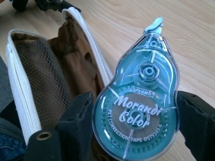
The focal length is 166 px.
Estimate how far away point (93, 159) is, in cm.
17.3
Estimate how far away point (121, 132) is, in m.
0.09
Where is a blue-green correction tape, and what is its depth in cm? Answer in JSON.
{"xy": [138, 99], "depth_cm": 9.0}
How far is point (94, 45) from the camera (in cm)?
18.3
